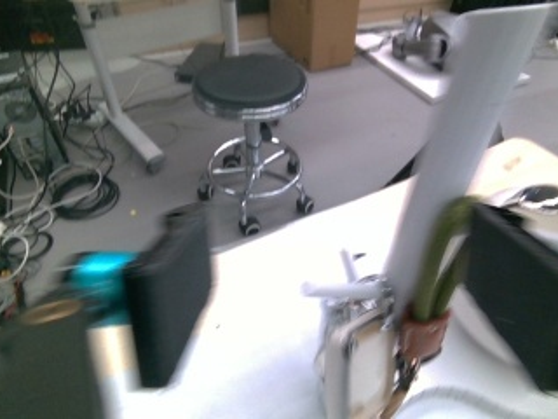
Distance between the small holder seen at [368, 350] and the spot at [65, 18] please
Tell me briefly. Approximately 8.2 feet.
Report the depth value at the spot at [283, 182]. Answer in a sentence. The spot at [283, 182] sits about 4.0 feet away.
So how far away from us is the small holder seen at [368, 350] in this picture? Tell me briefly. Around 0.6 feet.
